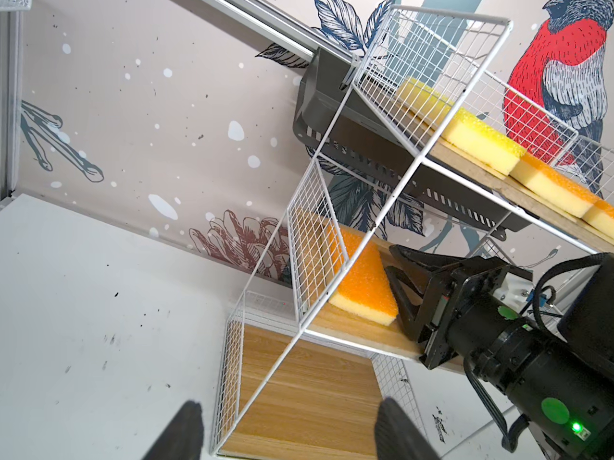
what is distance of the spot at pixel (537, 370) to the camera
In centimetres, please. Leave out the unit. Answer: 24.2
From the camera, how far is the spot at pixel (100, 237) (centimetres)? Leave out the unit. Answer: 55.0
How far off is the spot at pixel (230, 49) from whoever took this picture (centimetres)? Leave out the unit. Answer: 50.0
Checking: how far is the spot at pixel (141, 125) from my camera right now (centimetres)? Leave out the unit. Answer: 54.0
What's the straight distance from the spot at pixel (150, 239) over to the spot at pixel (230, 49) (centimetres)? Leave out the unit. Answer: 35.2
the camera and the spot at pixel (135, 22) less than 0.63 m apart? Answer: Yes
